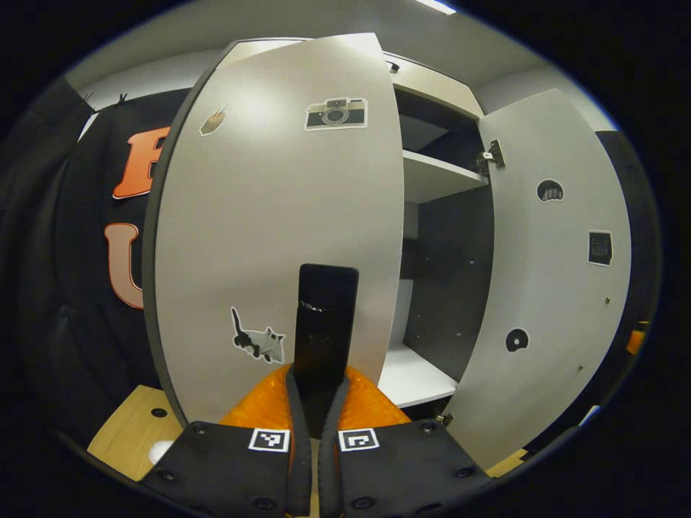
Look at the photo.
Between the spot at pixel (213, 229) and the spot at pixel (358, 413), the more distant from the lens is the spot at pixel (213, 229).
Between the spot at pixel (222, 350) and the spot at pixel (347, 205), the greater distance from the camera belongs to the spot at pixel (222, 350).
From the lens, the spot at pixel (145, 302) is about 192 millimetres away.
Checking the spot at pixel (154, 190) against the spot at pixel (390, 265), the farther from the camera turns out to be the spot at pixel (154, 190).
